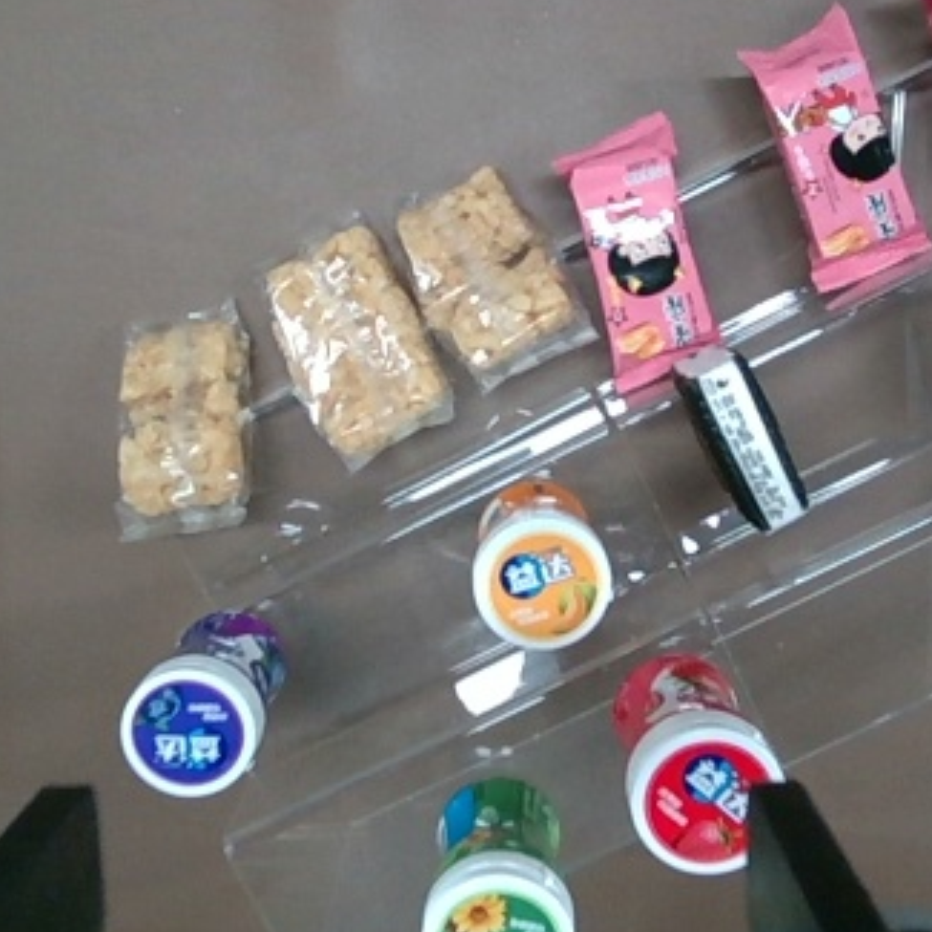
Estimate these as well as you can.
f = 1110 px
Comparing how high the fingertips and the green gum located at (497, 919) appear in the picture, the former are higher.
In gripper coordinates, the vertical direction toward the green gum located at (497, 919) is down.
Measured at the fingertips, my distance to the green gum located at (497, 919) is 25.9 cm.
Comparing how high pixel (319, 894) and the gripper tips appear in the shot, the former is lower.
